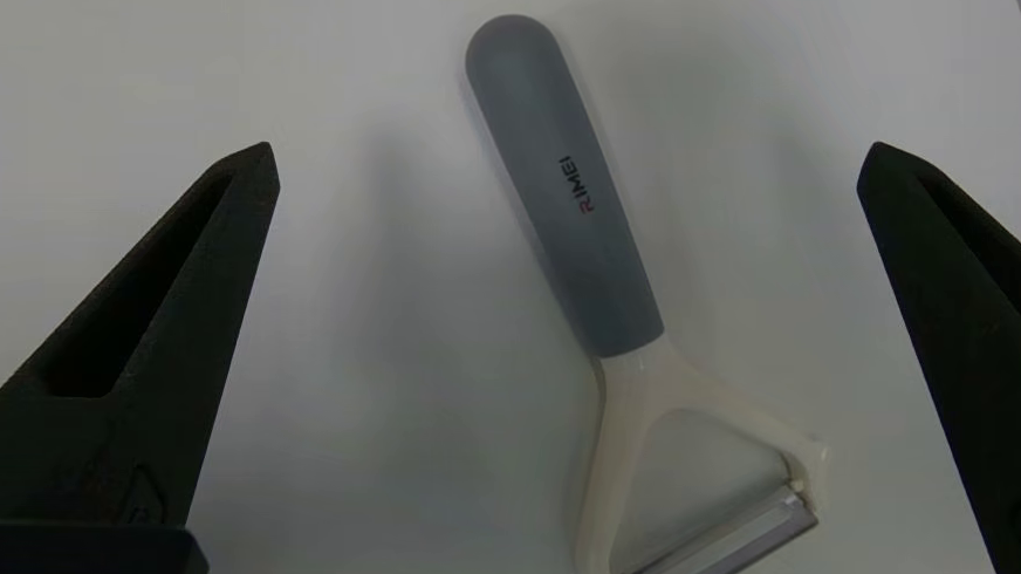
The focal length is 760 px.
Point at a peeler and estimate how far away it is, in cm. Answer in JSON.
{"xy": [652, 384], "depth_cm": 24.6}
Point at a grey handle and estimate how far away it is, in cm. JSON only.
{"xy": [518, 68], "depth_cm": 22.1}
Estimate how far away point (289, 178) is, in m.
0.235
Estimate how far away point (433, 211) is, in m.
0.243
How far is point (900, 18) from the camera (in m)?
0.292
